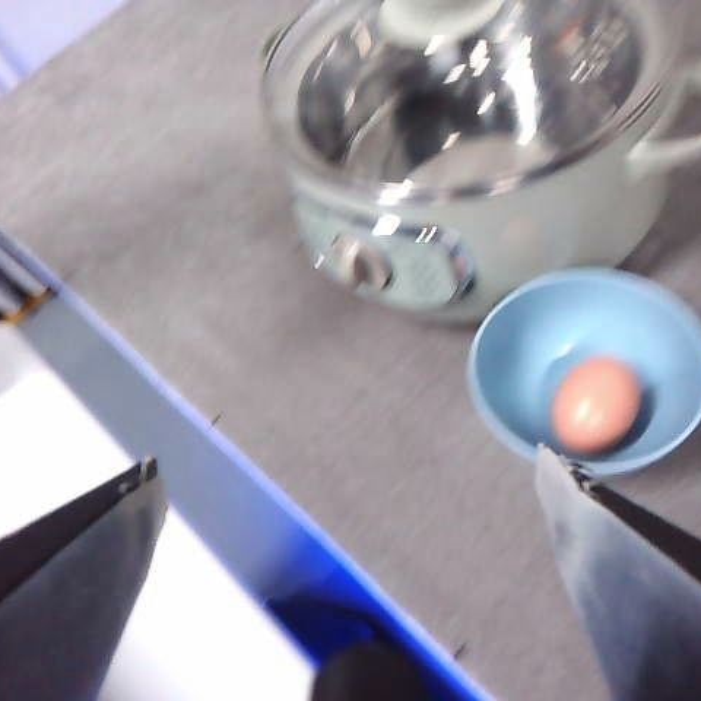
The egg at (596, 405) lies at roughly 35.1 cm from the camera.
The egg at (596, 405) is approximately 4.2 cm in width.
